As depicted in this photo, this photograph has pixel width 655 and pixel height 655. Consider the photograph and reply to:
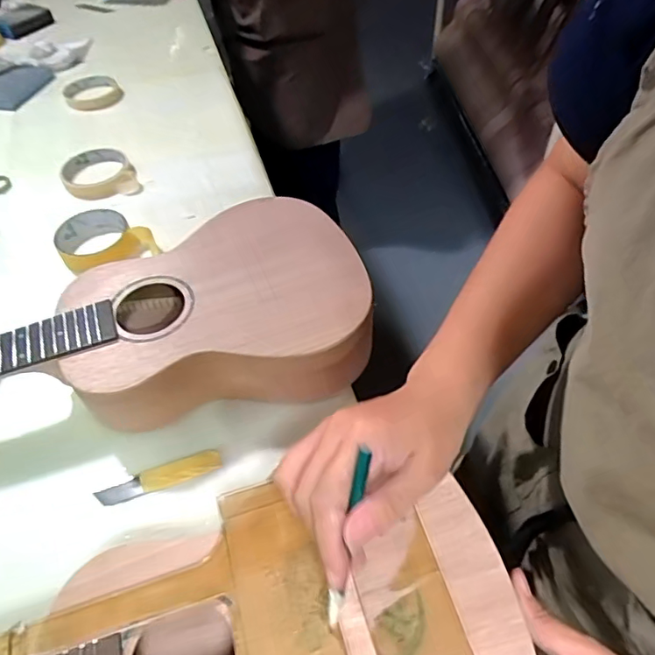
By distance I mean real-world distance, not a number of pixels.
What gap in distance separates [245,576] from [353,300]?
0.763ft

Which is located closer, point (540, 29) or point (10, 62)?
point (10, 62)

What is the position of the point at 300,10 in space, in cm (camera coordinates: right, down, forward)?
(-5.1, -60.5, 101.9)

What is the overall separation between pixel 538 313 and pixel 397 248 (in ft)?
4.448

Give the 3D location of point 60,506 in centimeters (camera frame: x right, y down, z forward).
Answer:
(-21.4, 14.4, 42.9)

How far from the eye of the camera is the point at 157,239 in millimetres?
611

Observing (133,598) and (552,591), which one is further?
(552,591)

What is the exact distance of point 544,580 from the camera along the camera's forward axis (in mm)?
443

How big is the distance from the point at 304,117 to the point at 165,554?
1.052 metres

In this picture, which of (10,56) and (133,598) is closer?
(133,598)

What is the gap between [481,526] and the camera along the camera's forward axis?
1.071 ft

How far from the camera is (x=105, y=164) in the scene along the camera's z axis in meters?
0.706

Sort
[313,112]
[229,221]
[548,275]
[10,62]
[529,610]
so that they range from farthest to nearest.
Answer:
[313,112] → [10,62] → [229,221] → [548,275] → [529,610]

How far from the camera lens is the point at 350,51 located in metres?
1.093

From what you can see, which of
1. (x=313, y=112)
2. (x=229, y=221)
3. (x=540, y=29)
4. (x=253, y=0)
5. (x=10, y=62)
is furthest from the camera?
(x=540, y=29)

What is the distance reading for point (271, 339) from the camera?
43.5 cm

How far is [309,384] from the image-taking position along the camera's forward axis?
457 millimetres

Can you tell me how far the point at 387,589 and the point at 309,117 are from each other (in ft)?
3.552

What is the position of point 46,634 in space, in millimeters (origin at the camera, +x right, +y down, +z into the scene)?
(-160, 175, 304)

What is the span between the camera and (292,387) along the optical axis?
46.1 centimetres

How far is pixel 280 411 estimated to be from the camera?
1.543 ft

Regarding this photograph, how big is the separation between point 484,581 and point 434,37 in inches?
75.07

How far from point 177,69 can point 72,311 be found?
58.0 cm
